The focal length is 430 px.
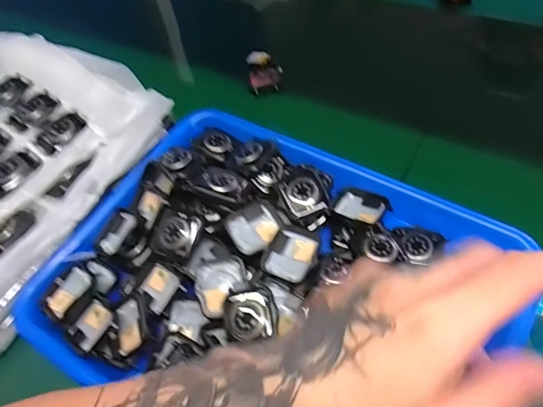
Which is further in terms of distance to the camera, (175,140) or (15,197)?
(175,140)

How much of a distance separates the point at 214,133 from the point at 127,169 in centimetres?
8.5

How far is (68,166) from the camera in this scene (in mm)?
379

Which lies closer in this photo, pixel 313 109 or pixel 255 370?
pixel 255 370

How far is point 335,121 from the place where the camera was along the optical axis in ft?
3.62

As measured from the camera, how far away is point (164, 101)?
0.41m

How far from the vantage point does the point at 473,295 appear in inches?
6.23

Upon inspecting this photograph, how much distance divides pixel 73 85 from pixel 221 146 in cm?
15.7

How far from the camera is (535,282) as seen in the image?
6.48 inches

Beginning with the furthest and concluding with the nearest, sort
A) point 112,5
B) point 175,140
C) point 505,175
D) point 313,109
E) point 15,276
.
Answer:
point 313,109
point 505,175
point 112,5
point 175,140
point 15,276

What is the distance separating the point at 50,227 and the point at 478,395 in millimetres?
321

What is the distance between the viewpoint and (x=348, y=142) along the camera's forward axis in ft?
3.66

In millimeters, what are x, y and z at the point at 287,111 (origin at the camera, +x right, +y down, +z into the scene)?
(41, -233, 1094)

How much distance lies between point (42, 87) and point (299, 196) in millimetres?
287

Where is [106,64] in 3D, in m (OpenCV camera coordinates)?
(-0.160, -0.135, 0.422)

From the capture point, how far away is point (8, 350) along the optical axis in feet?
1.12

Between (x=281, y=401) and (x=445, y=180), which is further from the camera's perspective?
(x=445, y=180)

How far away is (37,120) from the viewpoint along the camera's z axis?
1.334 ft

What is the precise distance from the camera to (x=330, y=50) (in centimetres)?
108.6

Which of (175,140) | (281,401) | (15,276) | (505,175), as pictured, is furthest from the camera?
(505,175)

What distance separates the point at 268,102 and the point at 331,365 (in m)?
0.96

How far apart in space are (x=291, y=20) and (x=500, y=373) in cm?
103.0

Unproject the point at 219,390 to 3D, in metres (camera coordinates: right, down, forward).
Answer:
(-0.022, 0.078, 0.180)
